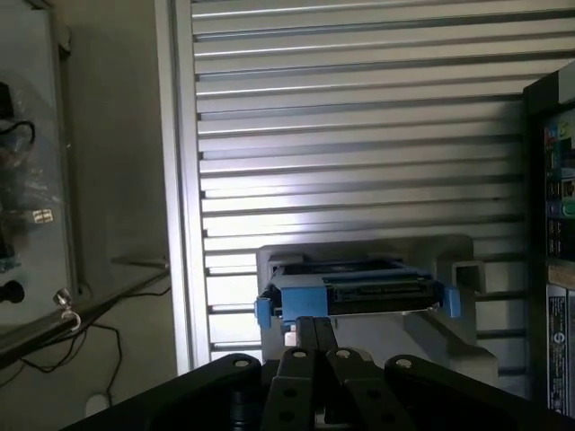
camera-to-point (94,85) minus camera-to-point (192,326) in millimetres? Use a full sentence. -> Relative to the camera, point (94,85) is deeper than point (192,326) by 825 millimetres.
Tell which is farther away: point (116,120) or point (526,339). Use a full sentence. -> Of point (116,120) and point (526,339), the one sitting further away is point (116,120).
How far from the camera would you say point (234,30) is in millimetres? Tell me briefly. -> Point (234,30) lies at roughly 360 millimetres from the camera.
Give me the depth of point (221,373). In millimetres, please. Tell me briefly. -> Measured from the camera, point (221,373) is 96 millimetres away.
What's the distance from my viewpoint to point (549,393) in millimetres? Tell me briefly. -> The image puts point (549,393) at a depth of 339 millimetres.
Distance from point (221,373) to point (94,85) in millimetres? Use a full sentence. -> A straight line from point (94,85) to point (221,373) would be 1370 millimetres long.
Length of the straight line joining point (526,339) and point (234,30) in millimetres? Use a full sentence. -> Taking depth into account, point (526,339) and point (234,30) are 432 millimetres apart.
